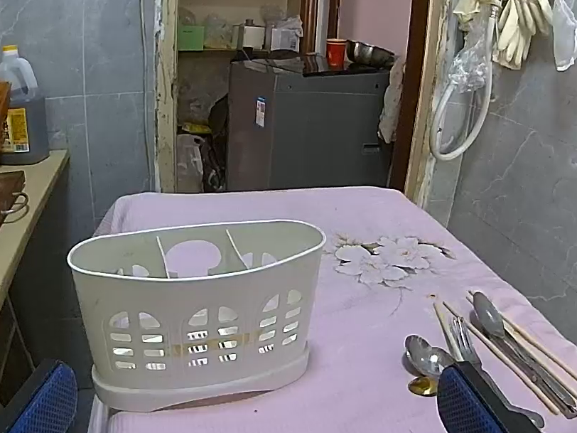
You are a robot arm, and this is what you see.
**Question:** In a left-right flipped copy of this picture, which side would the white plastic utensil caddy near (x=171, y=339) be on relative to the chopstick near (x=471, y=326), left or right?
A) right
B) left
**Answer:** A

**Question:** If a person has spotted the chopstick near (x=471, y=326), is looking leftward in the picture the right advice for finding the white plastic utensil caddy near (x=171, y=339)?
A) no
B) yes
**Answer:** B

